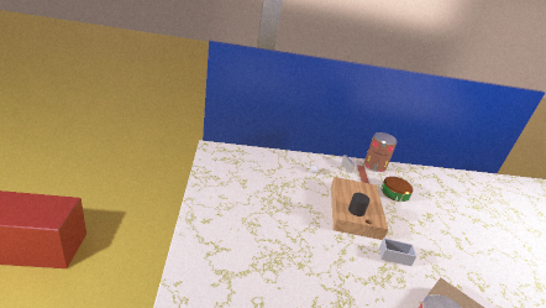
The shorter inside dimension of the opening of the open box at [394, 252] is 32 mm.
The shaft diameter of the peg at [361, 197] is 42 mm.
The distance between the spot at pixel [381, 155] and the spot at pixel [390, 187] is 131 mm.
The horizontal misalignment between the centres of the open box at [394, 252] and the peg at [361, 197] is 130 mm.
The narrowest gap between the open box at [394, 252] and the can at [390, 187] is 202 mm.
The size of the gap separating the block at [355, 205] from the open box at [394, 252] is 27 mm.
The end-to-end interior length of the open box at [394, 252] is 64 mm.
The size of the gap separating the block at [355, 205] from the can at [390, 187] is 35 mm.
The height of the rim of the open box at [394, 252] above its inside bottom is 29 mm.
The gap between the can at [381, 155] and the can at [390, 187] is 63 mm.
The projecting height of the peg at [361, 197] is 41 mm.
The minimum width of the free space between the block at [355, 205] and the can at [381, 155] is 134 mm.
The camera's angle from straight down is 60 degrees.
